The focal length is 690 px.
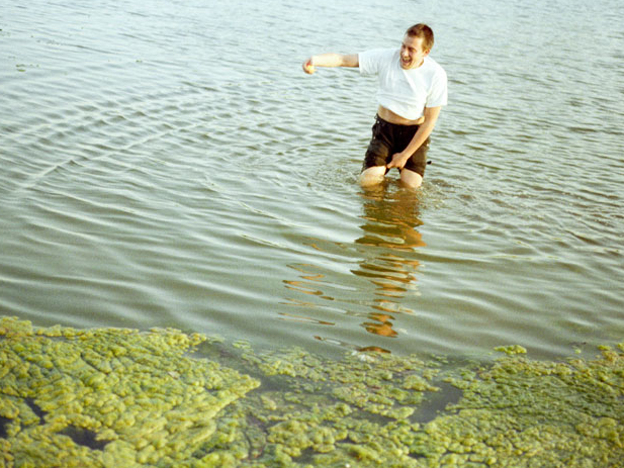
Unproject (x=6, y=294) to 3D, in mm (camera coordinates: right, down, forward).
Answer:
(-2055, 408, 4677)

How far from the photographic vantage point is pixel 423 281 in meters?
5.58

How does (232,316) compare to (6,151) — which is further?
(6,151)

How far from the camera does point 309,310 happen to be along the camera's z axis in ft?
16.2

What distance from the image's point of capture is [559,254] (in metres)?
6.36

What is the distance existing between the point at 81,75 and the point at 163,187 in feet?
17.4

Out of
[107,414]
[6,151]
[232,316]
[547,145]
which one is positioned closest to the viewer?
[107,414]

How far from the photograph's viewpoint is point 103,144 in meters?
8.34

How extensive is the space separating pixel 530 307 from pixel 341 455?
8.04 feet

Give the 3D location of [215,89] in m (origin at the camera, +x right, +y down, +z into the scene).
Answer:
(-1.65, -2.49, 11.93)

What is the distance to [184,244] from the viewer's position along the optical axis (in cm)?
584

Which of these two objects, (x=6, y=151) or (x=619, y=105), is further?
(x=619, y=105)

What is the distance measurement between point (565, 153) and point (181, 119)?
215 inches

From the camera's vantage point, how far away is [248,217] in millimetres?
6560

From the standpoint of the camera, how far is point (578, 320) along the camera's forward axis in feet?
17.0

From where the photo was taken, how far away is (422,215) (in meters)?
7.09

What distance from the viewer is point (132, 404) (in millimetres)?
3718

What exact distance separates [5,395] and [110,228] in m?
2.48

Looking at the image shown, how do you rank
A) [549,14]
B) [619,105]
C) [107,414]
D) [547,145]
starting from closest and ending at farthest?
1. [107,414]
2. [547,145]
3. [619,105]
4. [549,14]

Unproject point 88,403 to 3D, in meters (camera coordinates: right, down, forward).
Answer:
(-1.18, 0.90, 3.67)

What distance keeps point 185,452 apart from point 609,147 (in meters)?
8.77

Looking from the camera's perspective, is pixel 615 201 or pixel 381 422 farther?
pixel 615 201

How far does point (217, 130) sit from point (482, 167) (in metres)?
3.61
